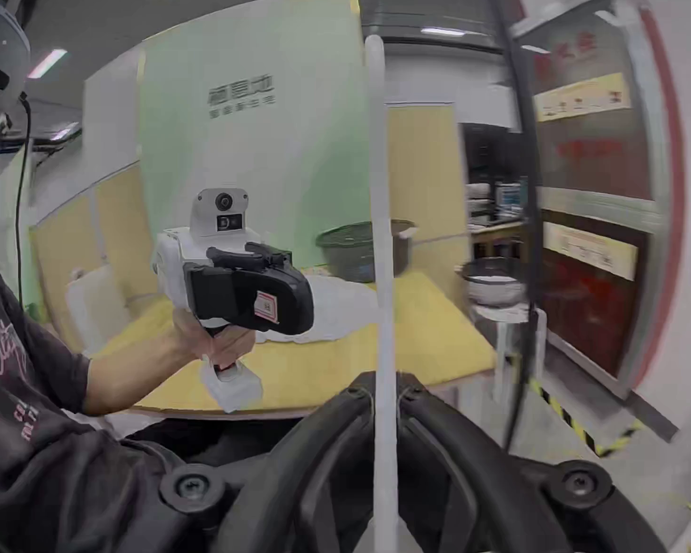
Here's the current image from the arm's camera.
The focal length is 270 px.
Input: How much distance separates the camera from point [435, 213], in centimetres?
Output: 118.8
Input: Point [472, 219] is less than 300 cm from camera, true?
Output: yep
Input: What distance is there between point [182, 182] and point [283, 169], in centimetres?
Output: 48.8
